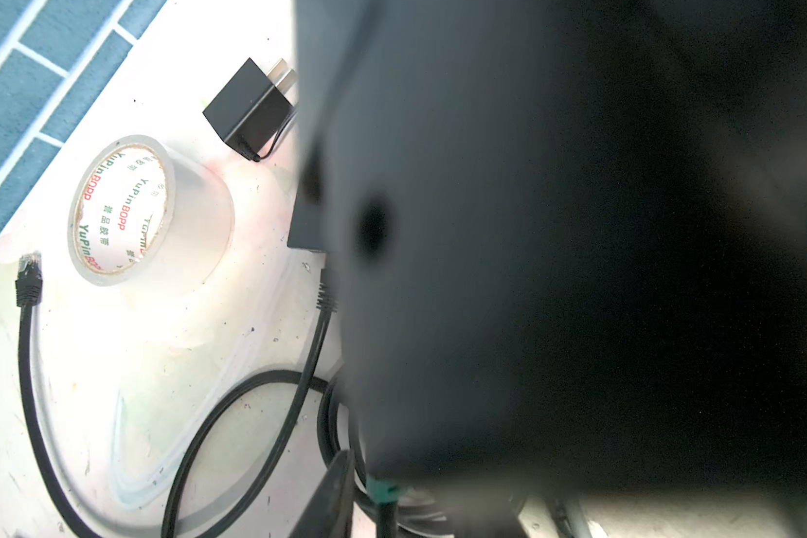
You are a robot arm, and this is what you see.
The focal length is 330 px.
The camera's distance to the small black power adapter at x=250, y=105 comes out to 21 cm.
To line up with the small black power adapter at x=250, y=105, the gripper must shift left.
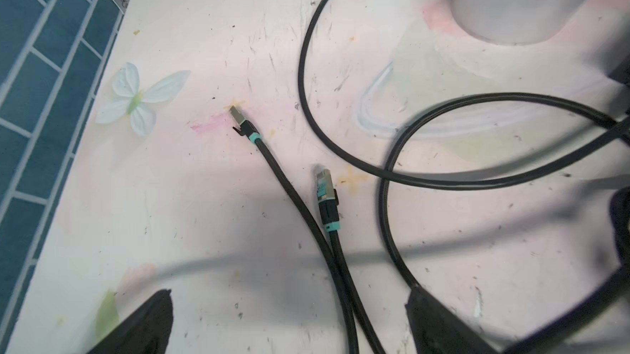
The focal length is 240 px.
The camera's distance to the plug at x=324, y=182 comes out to 19 cm.
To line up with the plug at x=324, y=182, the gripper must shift right.
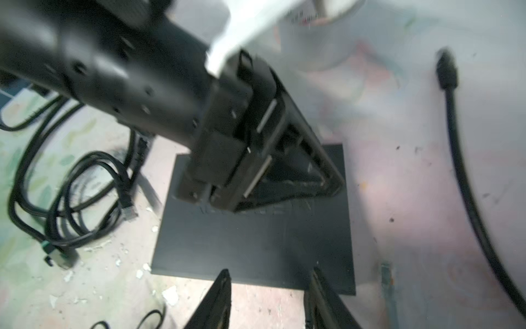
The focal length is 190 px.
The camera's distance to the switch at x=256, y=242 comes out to 16 cm.
